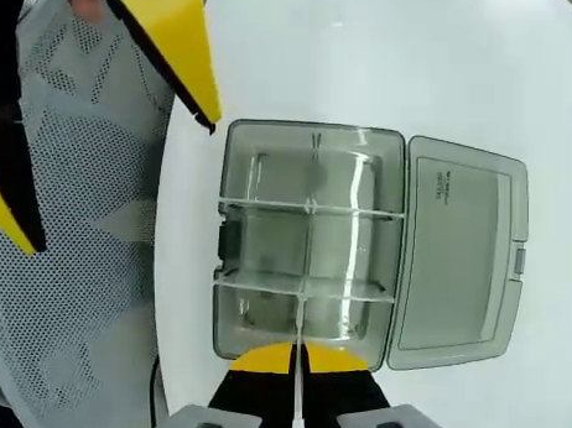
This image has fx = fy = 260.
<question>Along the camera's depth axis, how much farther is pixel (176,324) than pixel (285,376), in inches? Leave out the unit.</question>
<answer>5.2</answer>
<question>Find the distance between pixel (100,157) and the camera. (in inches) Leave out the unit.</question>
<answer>7.7</answer>
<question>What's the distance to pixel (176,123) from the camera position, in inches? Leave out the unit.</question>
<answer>8.6</answer>
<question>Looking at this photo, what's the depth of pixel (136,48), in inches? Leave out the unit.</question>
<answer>7.5</answer>
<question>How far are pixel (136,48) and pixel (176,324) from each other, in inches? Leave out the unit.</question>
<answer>10.7</answer>
